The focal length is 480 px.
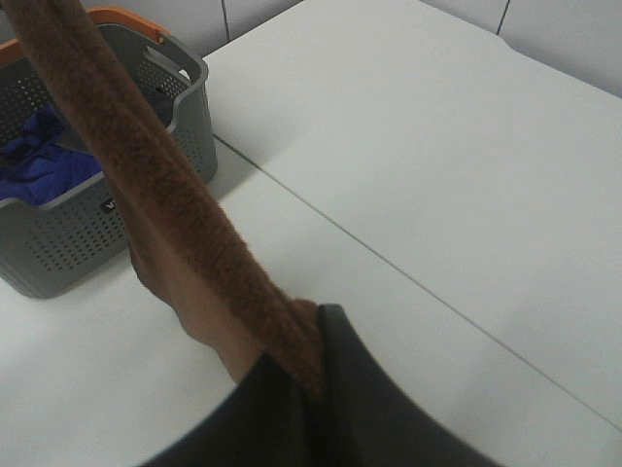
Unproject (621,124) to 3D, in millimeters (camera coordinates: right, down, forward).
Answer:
(462, -138, 731)

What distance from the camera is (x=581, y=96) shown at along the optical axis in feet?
2.514

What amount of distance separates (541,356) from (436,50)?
21.00 inches

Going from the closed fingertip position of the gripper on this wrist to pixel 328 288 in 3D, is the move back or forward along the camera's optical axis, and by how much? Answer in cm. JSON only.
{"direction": "forward", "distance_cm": 45.0}

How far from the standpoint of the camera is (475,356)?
523mm

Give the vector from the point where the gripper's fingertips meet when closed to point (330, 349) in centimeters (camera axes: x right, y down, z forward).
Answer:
(0.4, -0.6, -2.6)

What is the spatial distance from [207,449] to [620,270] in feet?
2.124

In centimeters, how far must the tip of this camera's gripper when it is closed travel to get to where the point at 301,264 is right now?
47.0

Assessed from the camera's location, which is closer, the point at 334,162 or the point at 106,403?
the point at 106,403

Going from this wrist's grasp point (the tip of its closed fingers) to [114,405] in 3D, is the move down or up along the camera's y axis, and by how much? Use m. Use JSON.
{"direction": "down", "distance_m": 0.158}

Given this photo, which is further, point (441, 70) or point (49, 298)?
point (441, 70)

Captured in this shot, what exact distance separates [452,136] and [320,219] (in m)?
0.245

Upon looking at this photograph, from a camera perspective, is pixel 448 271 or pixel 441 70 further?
pixel 441 70

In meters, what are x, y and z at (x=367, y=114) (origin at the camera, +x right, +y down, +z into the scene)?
(0.086, -0.156, 0.742)

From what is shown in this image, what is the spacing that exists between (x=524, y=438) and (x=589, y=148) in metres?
0.430

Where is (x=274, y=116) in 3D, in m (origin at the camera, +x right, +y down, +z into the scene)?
(-0.056, -0.153, 0.739)

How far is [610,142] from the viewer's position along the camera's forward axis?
0.708m

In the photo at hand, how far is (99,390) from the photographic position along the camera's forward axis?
502mm

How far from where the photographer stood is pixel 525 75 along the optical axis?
79.6 centimetres

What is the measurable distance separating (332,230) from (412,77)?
329mm

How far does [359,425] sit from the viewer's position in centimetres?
7.0

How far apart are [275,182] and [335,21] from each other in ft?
1.265

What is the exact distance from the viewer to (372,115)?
2.431 ft

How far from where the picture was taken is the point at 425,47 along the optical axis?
839mm

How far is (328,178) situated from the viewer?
66.7 centimetres
